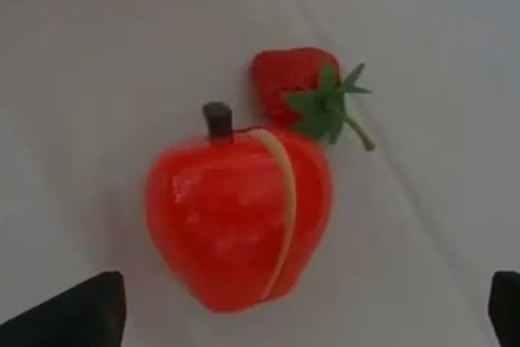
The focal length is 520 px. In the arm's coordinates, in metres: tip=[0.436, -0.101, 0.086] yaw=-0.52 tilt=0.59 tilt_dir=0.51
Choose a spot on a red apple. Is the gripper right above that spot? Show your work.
Red apple: pixel (236, 218)
Spot straight below the gripper: (244, 296)
Error right in the image ~ -0.006 m
Error up in the image ~ 0.022 m
Image right, in the arm's axes = (cos(yaw), sin(yaw)) = (cos(-0.52), sin(-0.52)) = (0.868, -0.497)
Image up, in the arm's axes = (-sin(yaw), cos(yaw)) = (0.497, 0.868)
Move = error right * image right + error up * image up = -0.006 * (0.868, -0.497) + 0.022 * (0.497, 0.868) = (0.006, 0.022) m
New position = tip + move = (0.436, -0.101) + (0.006, 0.022) = (0.442, -0.079) m
Distance to move = sqrt(0.006**2 + 0.022**2) = 0.023 m
Lined up (within 0.02 m)? 0.023 >= 0.02, so no
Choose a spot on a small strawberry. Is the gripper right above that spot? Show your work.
Small strawberry: pixel (300, 87)
Spot straight below the gripper: (244, 296)
Error right in the image ~ 0.022 m
Error up in the image ~ 0.071 m
Image right, in the arm's axes = (cos(yaw), sin(yaw)) = (cos(-0.52), sin(-0.52)) = (0.868, -0.497)
Image up, in the arm's axes = (-sin(yaw), cos(yaw)) = (0.497, 0.868)
Move = error right * image right + error up * image up = 0.022 * (0.868, -0.497) + 0.071 * (0.497, 0.868) = (0.054, 0.051) m
New position = tip + move = (0.436, -0.101) + (0.054, 0.051) = (0.490, -0.050) m
Distance to move = sqrt(0.054**2 + 0.051**2) = 0.074 m
Lined up (within 0.02 m)? 0.074 >= 0.02, so no
